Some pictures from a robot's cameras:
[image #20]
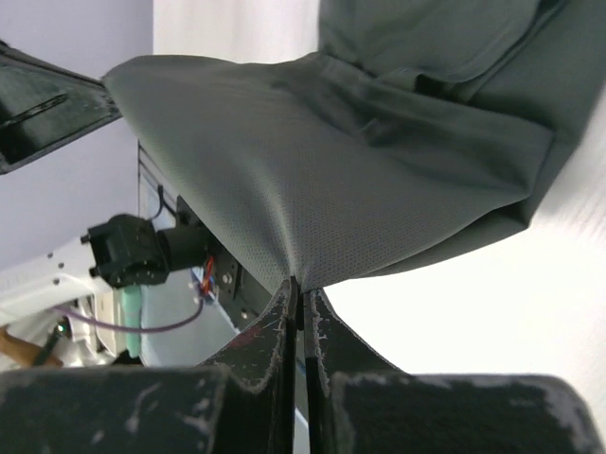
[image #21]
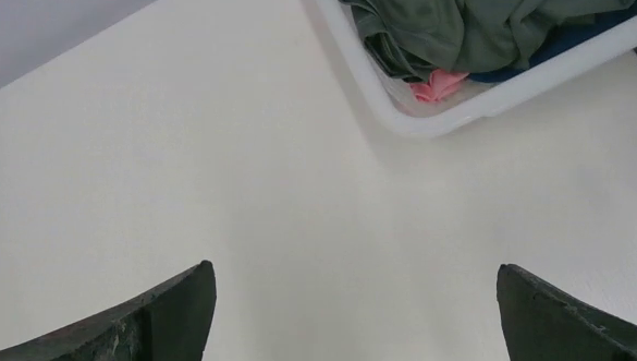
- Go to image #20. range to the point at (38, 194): 729 millimetres.
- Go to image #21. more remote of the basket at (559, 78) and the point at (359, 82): The point at (359, 82).
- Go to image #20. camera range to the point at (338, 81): 313 millimetres.
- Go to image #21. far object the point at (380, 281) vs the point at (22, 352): The point at (380, 281).
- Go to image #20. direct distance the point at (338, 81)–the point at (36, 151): 210 millimetres.
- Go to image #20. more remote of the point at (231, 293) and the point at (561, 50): The point at (231, 293).
